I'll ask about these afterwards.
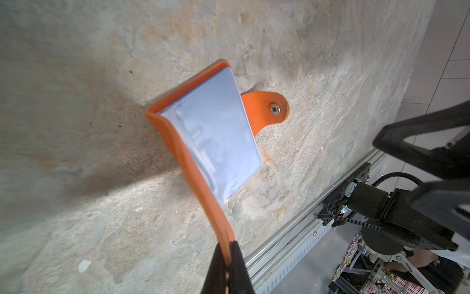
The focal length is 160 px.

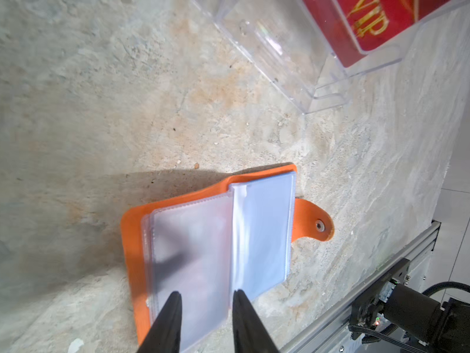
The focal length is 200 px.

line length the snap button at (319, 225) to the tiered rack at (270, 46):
13.5 cm
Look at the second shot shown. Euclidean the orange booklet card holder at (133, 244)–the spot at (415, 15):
19.1 cm
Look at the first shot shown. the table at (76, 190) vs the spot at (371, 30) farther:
the spot at (371, 30)
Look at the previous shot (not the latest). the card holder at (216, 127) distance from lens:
13.1 cm
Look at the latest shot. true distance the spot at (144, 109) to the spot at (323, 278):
27.5 cm
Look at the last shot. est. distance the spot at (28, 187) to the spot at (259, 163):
13.5 cm
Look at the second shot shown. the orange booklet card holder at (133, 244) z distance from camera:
9.7 cm
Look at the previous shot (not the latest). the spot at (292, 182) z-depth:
24.6 cm
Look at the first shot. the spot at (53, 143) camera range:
8.7 cm
